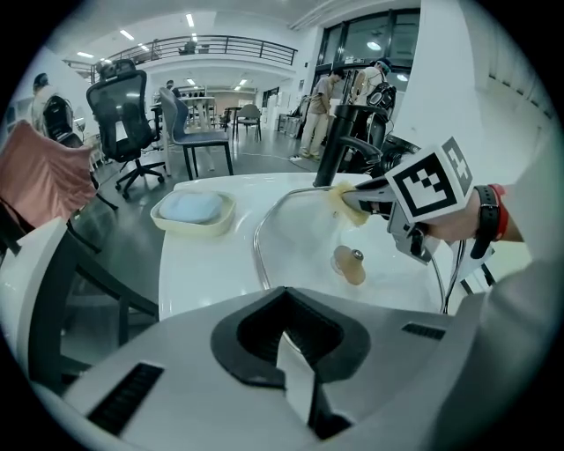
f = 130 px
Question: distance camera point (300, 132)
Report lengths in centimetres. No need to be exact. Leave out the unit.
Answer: 342

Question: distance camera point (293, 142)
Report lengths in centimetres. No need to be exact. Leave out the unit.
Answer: 294

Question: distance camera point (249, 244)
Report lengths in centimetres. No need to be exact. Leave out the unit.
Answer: 15

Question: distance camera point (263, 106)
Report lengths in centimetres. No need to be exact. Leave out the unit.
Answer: 357

